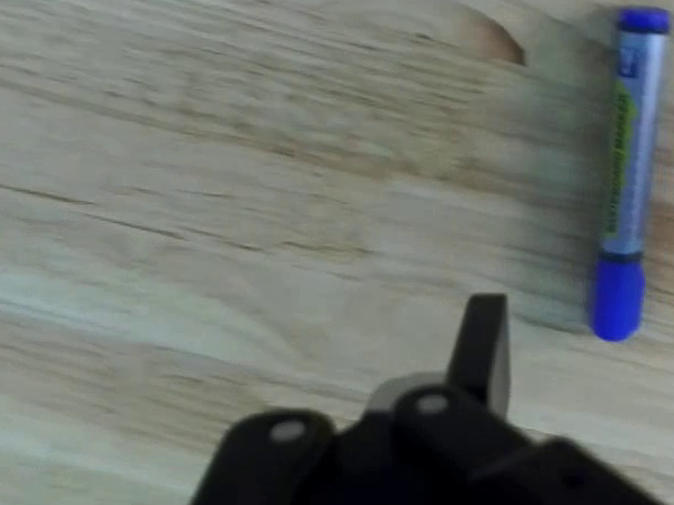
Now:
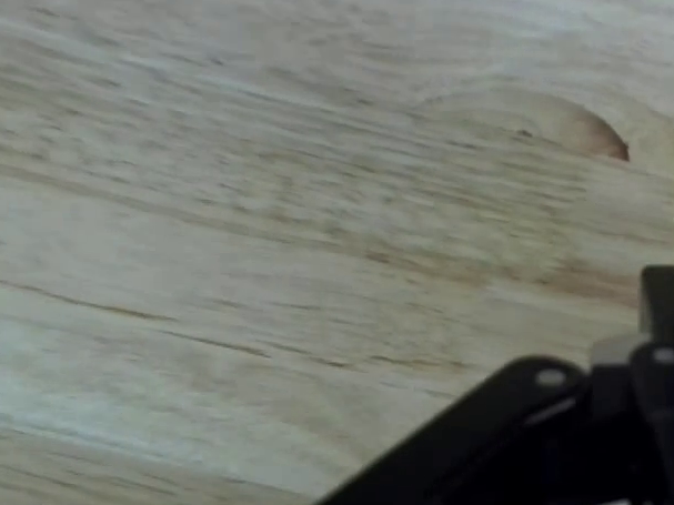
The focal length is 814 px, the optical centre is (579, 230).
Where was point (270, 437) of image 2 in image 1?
[196, 313]
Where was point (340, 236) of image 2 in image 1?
[248, 131]
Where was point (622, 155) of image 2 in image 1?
[519, 60]
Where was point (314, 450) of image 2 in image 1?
[234, 322]
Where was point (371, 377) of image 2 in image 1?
[286, 262]
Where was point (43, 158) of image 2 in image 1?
out of view
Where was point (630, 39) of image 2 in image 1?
out of view
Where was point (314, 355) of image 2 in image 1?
[231, 241]
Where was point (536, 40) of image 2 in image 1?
out of view
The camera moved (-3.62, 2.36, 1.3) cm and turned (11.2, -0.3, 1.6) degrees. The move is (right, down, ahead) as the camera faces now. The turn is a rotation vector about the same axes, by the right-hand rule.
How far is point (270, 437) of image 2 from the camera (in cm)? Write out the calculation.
In image 1: (196, 313)
Lens distortion: small
With the camera's turn undone = (196, 313) rotated by (-11.2, 0.3, -1.6) degrees = (190, 490)
Shift in x = 190 - 270 = -80 px
Pixels from centre = 190 - 579 = -389 px
Depth = (focal length · move right - pixels from centre · move ahead) / shift = (814 · (-3.62) - (-389) · 1.3) / (-80) = (-2946.68 - (-505.7)) / (-80) = -2440.98 / (-80) = 30.5 cm
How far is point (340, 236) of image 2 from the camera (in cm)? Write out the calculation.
In image 1: (248, 131)
Lens distortion: small
With the camera's turn undone = (248, 131) rotated by (-11.2, 0.3, -1.6) degrees = (254, 300)
Shift in x = 254 - 340 = -86 px
Pixels from centre = 254 - 579 = -325 px
Depth = (focal length · move right - pixels from centre · move ahead) / shift = (814 · (-3.62) - (-325) · 1.3) / (-86) = (-2946.68 - (-422.5)) / (-86) = -2524.18 / (-86) = 29.4 cm
